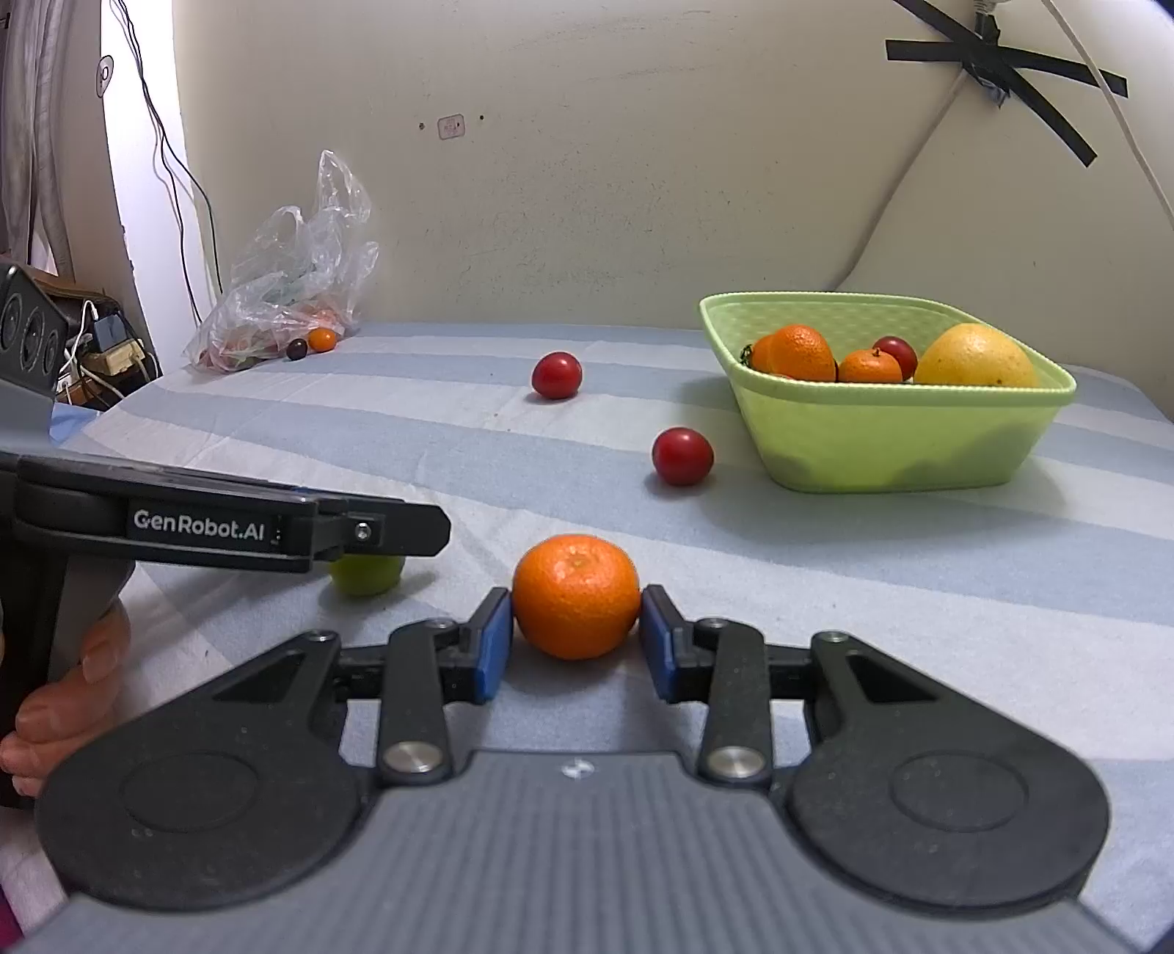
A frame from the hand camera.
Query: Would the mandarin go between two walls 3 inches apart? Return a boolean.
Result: true
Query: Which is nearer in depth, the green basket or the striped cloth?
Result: the striped cloth
